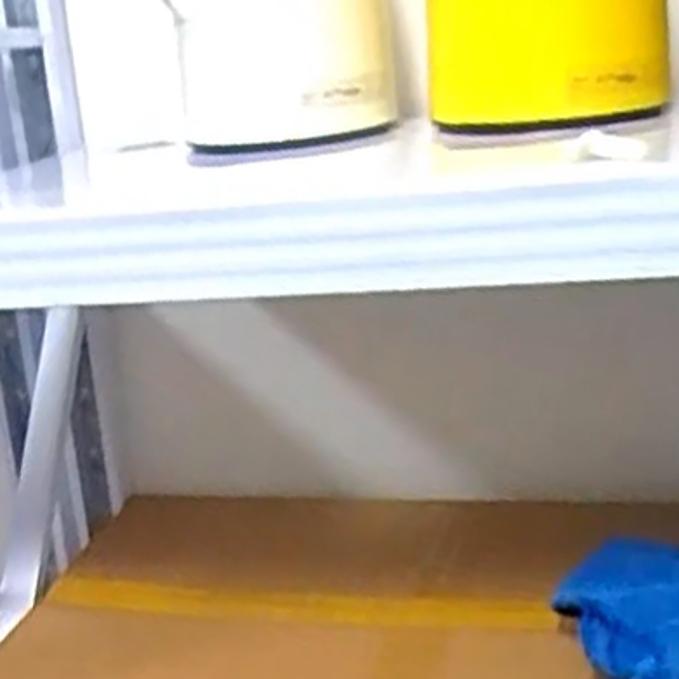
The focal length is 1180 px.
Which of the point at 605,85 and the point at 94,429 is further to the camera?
the point at 94,429

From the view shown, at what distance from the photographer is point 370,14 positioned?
33.61 inches

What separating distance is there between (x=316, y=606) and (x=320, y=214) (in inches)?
15.11

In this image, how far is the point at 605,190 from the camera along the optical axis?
544 millimetres

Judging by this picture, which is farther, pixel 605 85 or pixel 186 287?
pixel 605 85

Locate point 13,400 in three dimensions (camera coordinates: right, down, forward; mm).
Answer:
(-314, 58, 1107)

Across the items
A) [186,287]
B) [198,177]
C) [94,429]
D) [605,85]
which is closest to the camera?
[186,287]

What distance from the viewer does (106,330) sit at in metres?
1.072

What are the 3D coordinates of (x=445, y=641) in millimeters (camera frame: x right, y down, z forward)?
(73, 211, 823)

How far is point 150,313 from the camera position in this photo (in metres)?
1.043

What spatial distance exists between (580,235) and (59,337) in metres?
0.658

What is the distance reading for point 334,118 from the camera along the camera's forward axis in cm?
82.3

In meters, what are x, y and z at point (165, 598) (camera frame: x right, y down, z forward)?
(-0.135, 0.201, 0.899)

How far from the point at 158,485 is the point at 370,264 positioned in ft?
2.037

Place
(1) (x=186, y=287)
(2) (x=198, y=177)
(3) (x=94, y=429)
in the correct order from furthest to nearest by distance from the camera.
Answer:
(3) (x=94, y=429)
(2) (x=198, y=177)
(1) (x=186, y=287)

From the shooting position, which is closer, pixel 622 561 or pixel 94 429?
pixel 622 561

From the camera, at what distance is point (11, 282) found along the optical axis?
632 millimetres

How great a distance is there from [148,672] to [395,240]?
0.379m

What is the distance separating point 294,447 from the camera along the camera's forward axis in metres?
1.093

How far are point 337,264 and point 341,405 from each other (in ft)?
1.582

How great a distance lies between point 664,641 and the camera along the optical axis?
64.4cm

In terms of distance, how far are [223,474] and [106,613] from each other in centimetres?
26.8

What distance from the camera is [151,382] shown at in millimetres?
1095
